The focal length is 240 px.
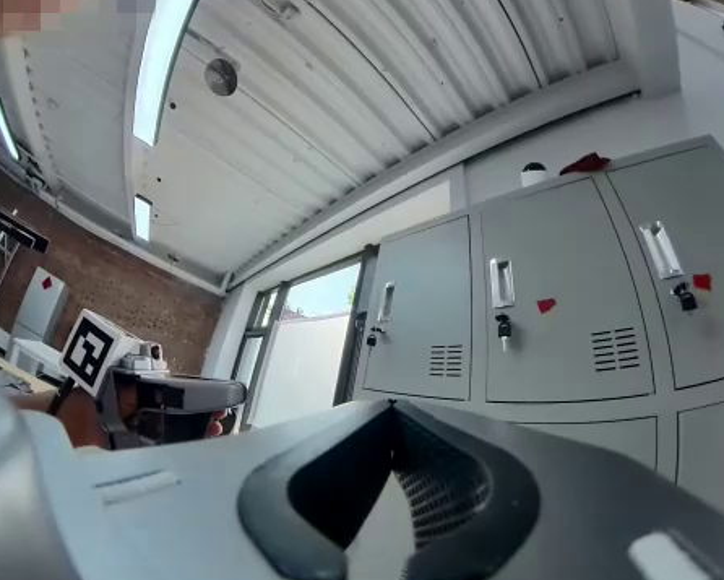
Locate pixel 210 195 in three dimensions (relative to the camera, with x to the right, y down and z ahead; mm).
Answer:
(-1703, -1020, 2417)

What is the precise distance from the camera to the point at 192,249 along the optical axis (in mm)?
3814

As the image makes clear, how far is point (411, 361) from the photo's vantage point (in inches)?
19.88

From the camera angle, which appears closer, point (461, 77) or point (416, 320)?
point (416, 320)

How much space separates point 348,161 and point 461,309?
164.8cm

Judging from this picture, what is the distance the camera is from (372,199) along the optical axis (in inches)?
69.22

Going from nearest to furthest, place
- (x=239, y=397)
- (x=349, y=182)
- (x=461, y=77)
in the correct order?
(x=239, y=397) → (x=461, y=77) → (x=349, y=182)

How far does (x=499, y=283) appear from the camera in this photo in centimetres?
43.0

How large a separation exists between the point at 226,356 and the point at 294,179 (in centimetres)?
302.3

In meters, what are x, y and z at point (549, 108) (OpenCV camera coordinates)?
(0.928, -0.912, 0.843)

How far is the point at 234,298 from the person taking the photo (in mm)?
4236

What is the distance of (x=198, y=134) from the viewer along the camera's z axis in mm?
1654

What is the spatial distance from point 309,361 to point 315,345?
0.557 feet

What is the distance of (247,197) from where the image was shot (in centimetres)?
236.1

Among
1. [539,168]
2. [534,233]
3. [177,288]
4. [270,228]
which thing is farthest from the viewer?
[177,288]

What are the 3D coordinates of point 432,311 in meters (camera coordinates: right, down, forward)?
(0.153, 0.047, 0.520)

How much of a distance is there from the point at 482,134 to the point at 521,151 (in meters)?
0.239

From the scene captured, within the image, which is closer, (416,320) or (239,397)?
(239,397)

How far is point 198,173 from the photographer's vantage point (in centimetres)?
210.2

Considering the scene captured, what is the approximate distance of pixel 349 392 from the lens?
65.58 inches

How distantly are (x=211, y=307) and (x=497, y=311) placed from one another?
5347 mm

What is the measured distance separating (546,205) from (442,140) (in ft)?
4.027

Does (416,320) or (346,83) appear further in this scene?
(346,83)
